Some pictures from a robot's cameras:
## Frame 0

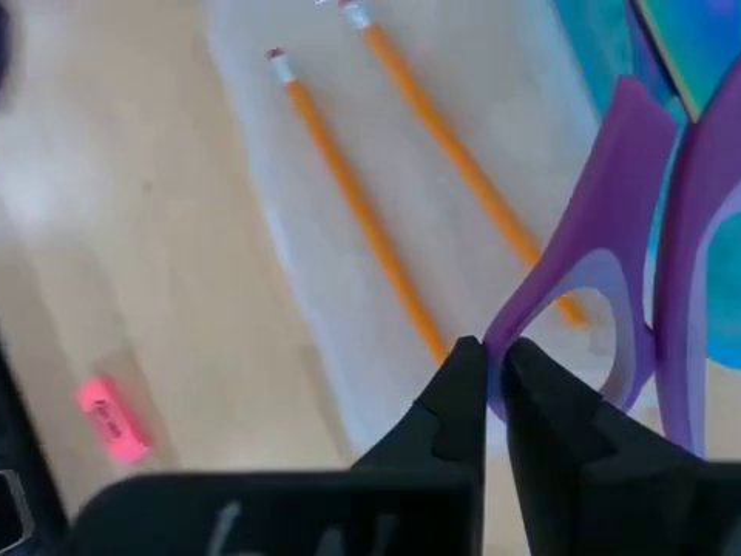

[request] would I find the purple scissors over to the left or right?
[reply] right
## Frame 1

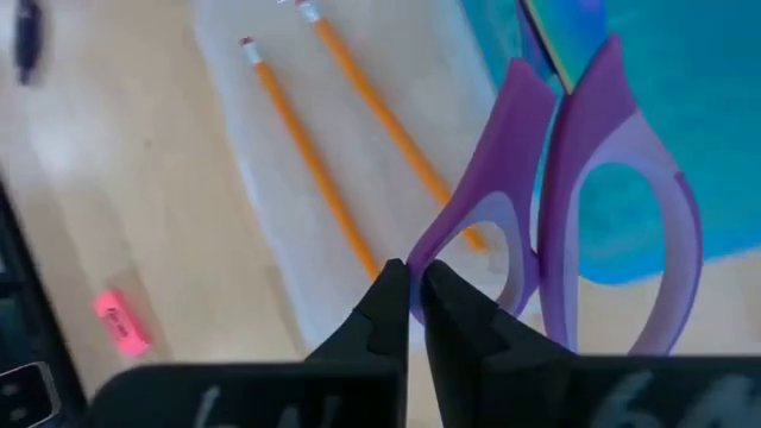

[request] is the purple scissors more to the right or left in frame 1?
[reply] right
